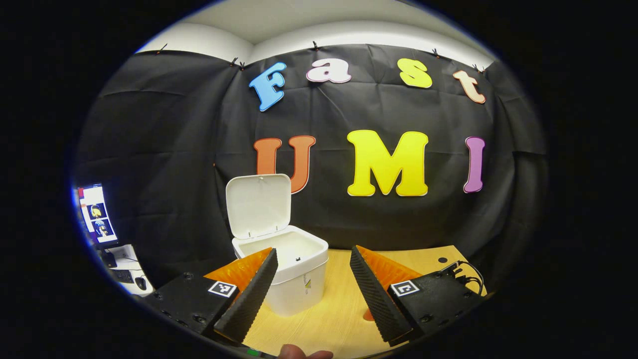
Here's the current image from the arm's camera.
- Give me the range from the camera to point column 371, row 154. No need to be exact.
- Depth: 24 in.
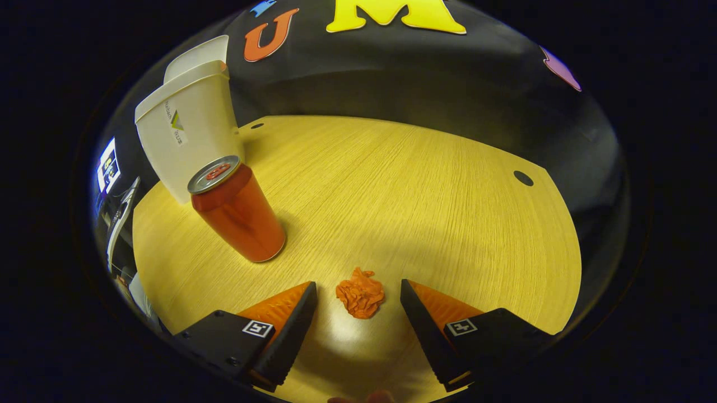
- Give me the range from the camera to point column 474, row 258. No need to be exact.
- Depth: 6 in.
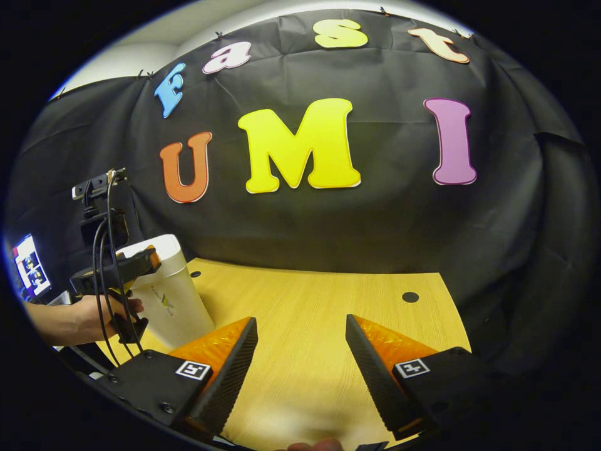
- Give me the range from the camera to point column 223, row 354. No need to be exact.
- Depth: 3 in.
